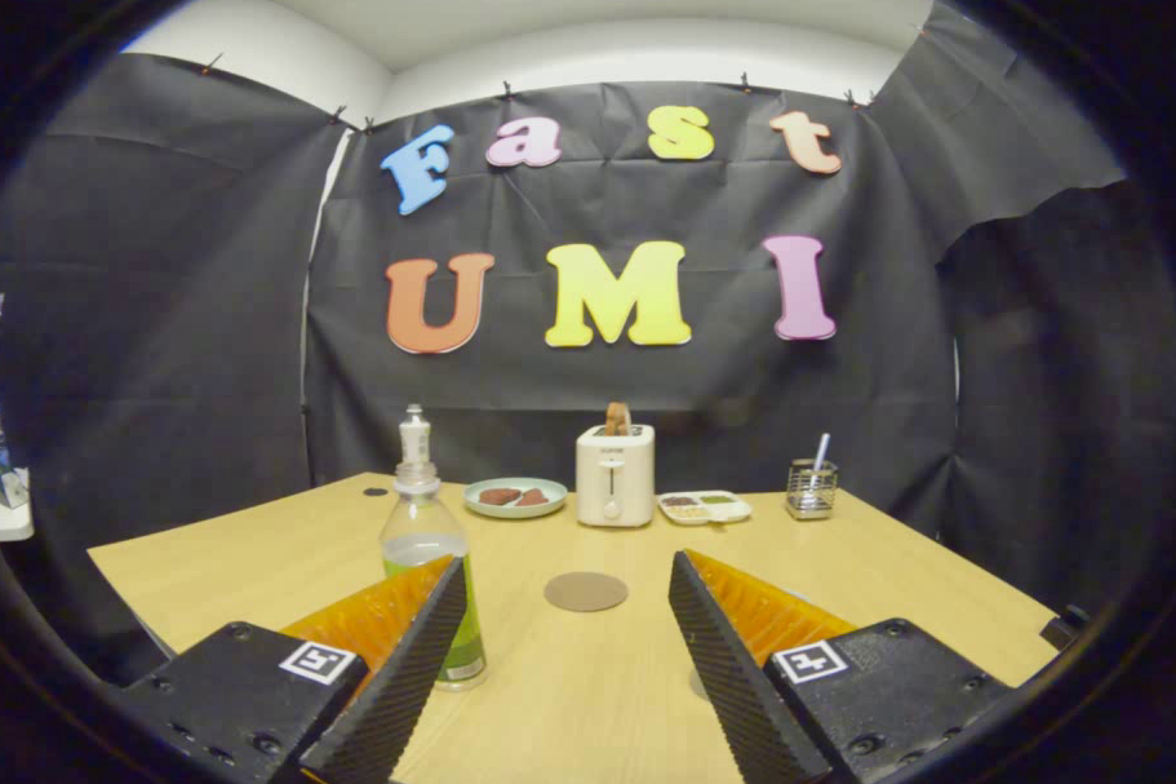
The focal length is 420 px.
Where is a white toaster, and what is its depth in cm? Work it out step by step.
Pixel: (615, 475)
Edges: (577, 475), (652, 475)
Span in the image = 652 - 577 = 75 px
Actual span ~ 11.9 cm
Distance = focal length * actual span / span in the image = 420 * 11.9 / 75 = 66.6 cm
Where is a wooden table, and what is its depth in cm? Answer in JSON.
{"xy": [899, 566], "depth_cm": 36.1}
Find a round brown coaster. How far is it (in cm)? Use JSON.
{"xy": [586, 592], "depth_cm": 41.3}
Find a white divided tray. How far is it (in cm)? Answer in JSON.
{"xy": [704, 508], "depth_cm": 67.0}
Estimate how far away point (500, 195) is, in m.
1.027
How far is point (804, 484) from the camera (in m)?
0.627
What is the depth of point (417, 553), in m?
0.215
